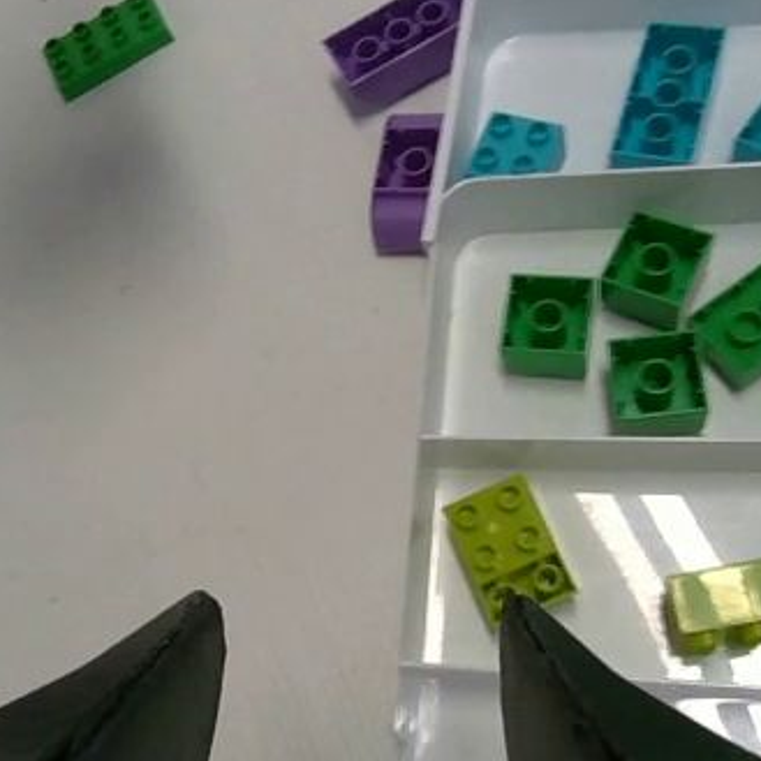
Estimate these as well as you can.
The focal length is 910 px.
1. Would moving the gripper rightward in the image take it from the purple brick at column 394, row 49 toward the small green brick at column 549, row 311?
Yes.
2. If a line-scan sensor read this frame column by column starting from the right edge, which would it capture first, the purple brick at column 394, row 49 or the small green brick at column 549, row 311?
The small green brick.
